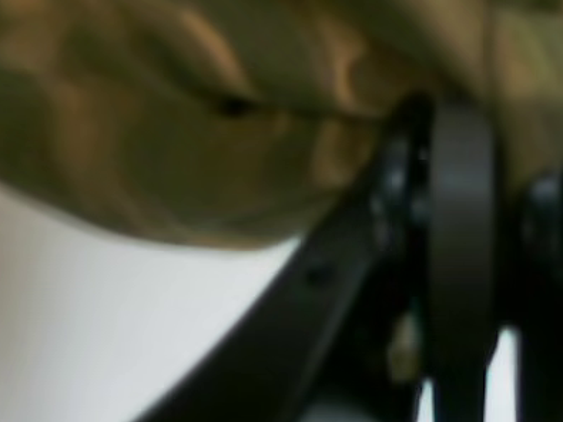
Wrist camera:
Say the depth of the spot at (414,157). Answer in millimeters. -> 101 mm
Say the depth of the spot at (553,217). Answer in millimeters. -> 89 mm
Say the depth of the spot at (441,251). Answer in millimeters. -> 91 mm
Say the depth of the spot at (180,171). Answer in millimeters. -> 153 mm
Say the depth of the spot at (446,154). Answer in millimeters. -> 94 mm
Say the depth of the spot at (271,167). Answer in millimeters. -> 145 mm
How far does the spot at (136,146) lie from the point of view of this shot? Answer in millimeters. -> 156 mm
